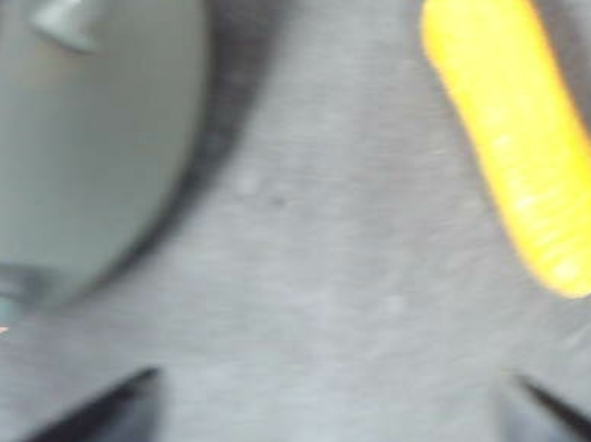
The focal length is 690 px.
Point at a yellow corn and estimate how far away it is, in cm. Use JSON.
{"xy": [487, 46], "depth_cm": 26.4}
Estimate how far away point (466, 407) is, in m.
0.286
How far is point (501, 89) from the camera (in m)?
0.261
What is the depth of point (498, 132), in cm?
26.2
